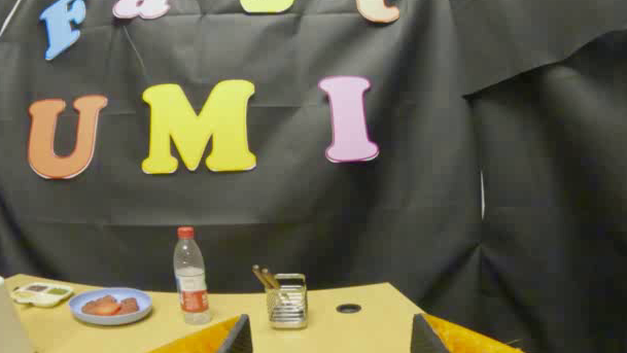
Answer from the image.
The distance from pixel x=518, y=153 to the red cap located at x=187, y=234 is 85.6 cm.
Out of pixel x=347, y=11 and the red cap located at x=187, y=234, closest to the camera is the red cap located at x=187, y=234.
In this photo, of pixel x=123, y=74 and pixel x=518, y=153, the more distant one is pixel x=123, y=74.
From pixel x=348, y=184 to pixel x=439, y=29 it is 71.6 cm.
